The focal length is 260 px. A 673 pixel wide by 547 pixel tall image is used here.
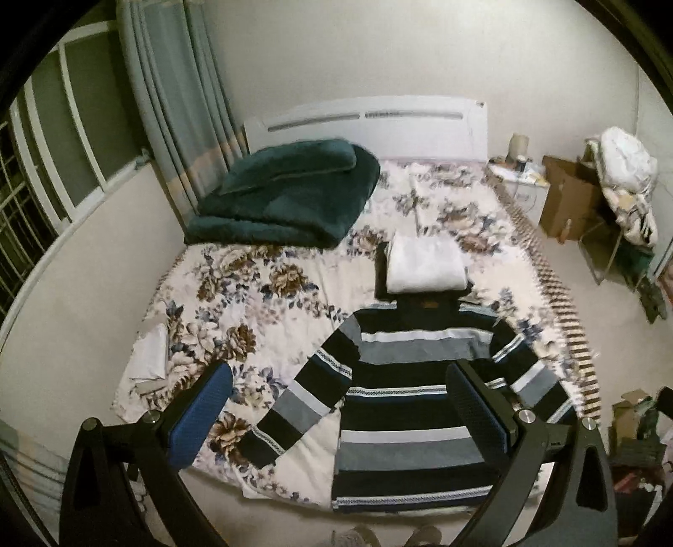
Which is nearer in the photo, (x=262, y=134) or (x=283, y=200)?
(x=283, y=200)

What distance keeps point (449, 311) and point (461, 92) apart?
1.488 meters

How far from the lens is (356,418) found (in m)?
0.598

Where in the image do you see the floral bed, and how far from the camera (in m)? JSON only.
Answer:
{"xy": [260, 295], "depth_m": 0.913}

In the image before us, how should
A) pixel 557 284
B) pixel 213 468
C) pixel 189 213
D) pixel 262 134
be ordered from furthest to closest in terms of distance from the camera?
1. pixel 262 134
2. pixel 189 213
3. pixel 557 284
4. pixel 213 468

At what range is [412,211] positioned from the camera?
1.099 meters

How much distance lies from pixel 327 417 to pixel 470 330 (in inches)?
18.48

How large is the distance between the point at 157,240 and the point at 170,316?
21.94 inches

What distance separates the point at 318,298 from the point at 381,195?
66.7cm

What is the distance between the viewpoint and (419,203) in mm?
1124

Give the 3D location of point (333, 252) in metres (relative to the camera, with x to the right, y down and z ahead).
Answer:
(-0.023, -0.130, 1.005)

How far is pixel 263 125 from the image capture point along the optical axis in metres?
1.540

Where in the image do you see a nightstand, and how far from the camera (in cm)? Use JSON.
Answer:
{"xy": [517, 185], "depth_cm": 132.3}

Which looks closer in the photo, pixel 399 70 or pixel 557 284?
pixel 557 284

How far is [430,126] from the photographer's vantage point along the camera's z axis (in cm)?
139.6

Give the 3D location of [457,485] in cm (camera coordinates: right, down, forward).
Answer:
(28.7, 48.5, 43.6)

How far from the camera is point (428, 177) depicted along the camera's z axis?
1292mm

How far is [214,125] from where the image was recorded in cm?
134.2

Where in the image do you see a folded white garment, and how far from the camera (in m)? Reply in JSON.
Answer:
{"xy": [425, 265], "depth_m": 0.779}

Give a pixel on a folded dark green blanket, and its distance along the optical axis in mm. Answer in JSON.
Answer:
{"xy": [286, 198], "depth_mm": 1020}

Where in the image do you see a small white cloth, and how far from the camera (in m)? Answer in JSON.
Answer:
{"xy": [149, 354], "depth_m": 0.749}

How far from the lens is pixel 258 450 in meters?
0.575
